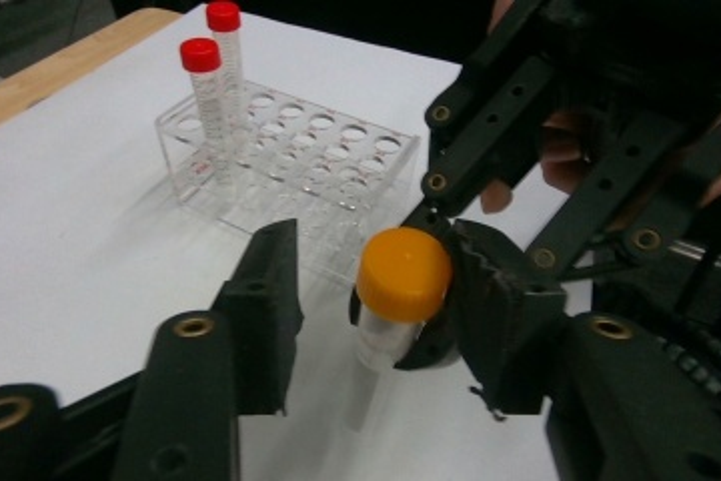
For a 40 mm opening, is the orange cap narrow enough? Answer yes or no.
Answer: Yes.
